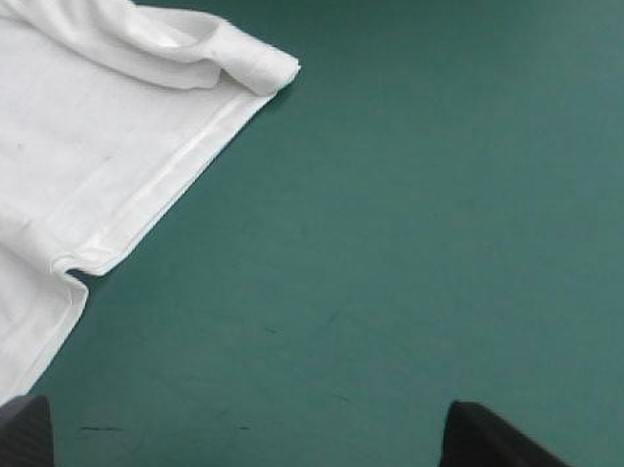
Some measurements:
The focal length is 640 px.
**How much more must the gripper move forward for its fingers to be level with the cloth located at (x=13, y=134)?**
0.288 m

**Teleop question: on the wrist feed, do I drive up or down to aim at the cloth?**
Up

**Tell me the sideways offset of the cloth relative to the end effector.**
0.137 m left

